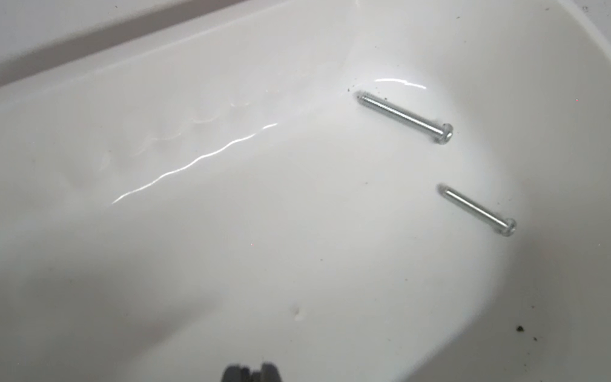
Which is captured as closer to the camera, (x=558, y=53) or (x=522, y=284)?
(x=558, y=53)

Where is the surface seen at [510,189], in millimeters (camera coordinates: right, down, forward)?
(91, -2, 199)

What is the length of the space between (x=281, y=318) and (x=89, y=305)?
69 mm

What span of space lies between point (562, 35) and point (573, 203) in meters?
0.06

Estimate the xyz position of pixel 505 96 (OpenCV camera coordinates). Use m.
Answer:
(0.084, -0.039, 0.184)

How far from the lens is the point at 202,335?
0.479 ft

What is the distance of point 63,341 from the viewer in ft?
0.43

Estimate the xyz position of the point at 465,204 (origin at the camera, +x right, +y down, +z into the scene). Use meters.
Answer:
(0.069, 0.004, 0.192)

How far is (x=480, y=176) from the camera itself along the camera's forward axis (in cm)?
20.0

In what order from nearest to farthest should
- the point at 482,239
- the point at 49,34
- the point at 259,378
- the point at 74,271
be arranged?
1. the point at 259,378
2. the point at 74,271
3. the point at 49,34
4. the point at 482,239

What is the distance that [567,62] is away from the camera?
0.530 feet

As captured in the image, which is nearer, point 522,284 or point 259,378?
point 259,378

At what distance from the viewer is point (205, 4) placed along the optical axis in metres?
0.18

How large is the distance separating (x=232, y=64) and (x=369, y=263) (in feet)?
0.30

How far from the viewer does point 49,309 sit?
132mm

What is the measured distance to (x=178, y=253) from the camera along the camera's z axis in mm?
150

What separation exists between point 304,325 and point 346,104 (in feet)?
0.30

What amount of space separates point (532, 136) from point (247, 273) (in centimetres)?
12.9

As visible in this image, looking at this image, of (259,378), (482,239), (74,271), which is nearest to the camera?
(259,378)

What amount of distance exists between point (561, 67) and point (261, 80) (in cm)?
11.3

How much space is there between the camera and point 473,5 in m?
0.17

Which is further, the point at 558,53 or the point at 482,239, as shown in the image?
the point at 482,239

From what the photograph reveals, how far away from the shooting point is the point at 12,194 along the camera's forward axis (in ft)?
0.40
